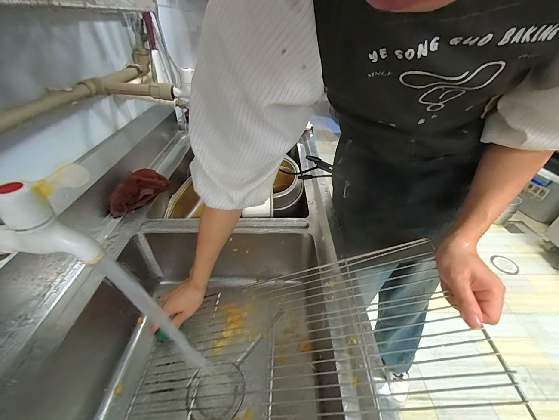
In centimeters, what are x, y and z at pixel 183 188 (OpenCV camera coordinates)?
(-29.7, -6.6, 75.7)

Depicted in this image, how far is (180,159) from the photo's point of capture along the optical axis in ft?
2.791

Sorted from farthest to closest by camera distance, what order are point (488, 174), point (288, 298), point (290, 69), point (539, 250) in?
point (539, 250)
point (288, 298)
point (488, 174)
point (290, 69)

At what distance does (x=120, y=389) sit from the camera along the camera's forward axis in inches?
18.76

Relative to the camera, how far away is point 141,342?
0.537 m

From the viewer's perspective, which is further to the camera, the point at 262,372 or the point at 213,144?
the point at 262,372

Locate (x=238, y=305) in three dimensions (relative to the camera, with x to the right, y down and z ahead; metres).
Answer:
(-0.105, 0.244, 0.623)

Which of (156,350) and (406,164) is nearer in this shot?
(406,164)

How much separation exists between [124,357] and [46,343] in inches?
7.24

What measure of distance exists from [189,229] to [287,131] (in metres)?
0.367

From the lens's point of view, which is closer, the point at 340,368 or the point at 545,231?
the point at 340,368

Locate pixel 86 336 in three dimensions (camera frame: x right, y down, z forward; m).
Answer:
(-0.336, 0.220, 0.424)

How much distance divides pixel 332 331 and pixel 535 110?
1.313 feet

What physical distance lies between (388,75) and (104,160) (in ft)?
2.096

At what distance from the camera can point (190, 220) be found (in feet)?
1.912

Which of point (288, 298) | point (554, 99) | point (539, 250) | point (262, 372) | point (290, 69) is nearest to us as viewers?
point (290, 69)

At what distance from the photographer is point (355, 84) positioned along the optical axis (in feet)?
0.874

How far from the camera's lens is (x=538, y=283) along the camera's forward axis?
54.57 inches

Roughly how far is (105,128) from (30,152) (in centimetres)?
23.1

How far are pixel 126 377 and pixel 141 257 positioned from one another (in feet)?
0.790

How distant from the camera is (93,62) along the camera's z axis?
1.937 ft

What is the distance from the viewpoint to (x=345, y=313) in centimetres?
40.2

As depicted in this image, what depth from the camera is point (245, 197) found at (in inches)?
15.02
